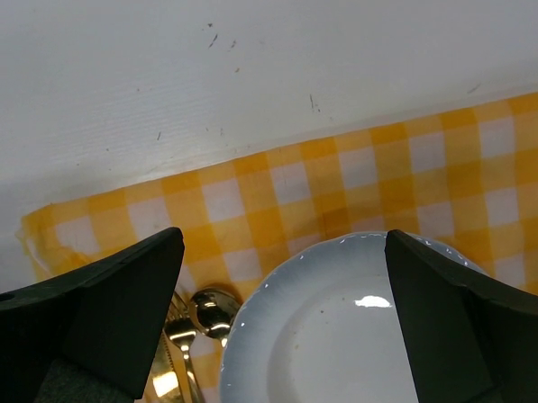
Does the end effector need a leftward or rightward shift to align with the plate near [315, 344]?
Right
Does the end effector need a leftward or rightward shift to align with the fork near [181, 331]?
Left
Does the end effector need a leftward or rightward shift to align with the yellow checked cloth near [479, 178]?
Right
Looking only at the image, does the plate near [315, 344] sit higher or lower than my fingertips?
Lower
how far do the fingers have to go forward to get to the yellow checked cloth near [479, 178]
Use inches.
3.6in
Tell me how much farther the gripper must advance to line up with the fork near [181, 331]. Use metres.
0.006m
